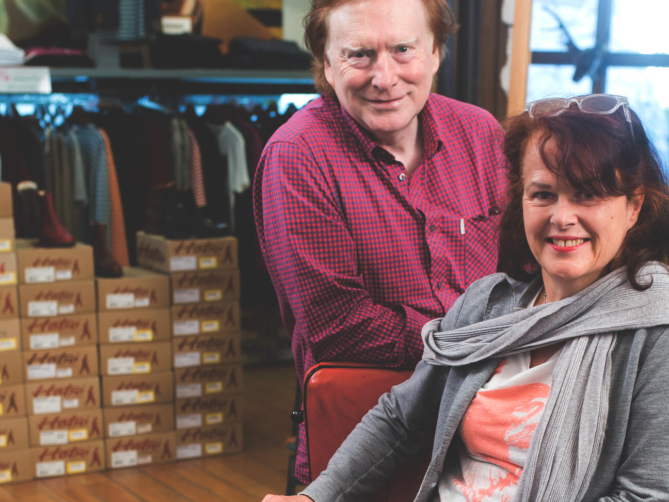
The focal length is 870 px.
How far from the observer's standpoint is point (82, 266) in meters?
4.02

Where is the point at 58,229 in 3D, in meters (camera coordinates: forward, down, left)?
(4.05, -0.10, 1.25)

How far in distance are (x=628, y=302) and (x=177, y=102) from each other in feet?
16.3

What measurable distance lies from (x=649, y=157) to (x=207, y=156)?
420 cm

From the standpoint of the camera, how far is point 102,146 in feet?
16.5

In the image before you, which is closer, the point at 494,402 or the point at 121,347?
the point at 494,402

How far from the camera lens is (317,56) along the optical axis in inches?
80.9

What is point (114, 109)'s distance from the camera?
5.34 m

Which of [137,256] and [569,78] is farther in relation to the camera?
[137,256]

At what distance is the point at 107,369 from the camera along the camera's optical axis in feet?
13.3

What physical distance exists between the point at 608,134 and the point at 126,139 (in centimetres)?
421

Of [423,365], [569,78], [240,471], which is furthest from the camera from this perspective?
[240,471]

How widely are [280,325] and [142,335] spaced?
1.75 meters

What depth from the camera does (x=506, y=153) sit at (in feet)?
5.07

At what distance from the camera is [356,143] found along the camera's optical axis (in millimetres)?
1979

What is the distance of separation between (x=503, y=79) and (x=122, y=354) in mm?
2130

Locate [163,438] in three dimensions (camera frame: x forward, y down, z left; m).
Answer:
(4.17, 0.89, 0.80)

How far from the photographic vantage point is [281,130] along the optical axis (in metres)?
2.00

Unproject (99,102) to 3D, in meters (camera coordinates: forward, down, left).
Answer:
(5.81, -0.97, 1.53)

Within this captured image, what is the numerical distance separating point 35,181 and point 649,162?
4.27 m

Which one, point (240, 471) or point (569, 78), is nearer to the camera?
point (569, 78)

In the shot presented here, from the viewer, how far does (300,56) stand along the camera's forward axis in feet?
18.0

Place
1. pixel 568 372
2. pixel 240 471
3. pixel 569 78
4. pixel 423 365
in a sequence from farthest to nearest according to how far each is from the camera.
pixel 240 471
pixel 569 78
pixel 423 365
pixel 568 372
